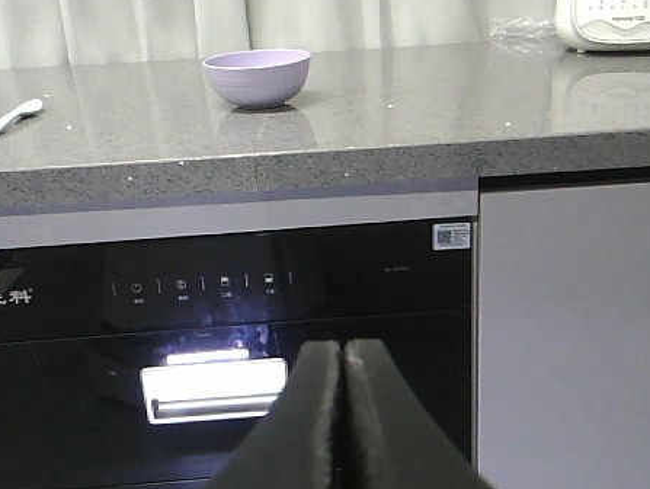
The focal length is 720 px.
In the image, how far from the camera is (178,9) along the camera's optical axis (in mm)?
1284

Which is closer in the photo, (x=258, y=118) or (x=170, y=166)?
(x=170, y=166)

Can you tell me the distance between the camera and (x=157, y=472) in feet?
2.93

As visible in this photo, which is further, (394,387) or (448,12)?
(448,12)

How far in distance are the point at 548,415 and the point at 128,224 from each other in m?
0.52

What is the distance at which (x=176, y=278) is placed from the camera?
2.581ft

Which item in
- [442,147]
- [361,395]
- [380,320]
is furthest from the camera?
[380,320]

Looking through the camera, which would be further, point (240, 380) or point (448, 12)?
point (448, 12)

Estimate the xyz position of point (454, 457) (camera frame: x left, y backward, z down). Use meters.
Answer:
(-0.015, -0.087, 0.025)

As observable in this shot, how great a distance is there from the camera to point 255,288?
0.79m

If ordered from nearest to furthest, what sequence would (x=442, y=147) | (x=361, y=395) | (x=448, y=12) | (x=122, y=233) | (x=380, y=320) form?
(x=361, y=395) → (x=442, y=147) → (x=122, y=233) → (x=380, y=320) → (x=448, y=12)

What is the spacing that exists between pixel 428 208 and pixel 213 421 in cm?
35.4

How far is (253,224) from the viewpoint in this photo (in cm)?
75.8

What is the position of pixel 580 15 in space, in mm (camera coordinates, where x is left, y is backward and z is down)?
(-372, -1052, -333)

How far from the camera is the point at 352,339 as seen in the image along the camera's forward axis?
0.82 m

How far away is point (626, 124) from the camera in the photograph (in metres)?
0.72

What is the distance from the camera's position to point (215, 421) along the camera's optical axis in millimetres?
865

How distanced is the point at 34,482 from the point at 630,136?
2.525ft

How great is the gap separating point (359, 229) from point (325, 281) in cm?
7.1

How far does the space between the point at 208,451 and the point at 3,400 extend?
0.24 m

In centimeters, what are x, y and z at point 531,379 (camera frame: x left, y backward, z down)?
(-23.6, -84.1, 15.4)

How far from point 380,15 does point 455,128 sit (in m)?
0.61

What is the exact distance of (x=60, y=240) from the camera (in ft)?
2.50
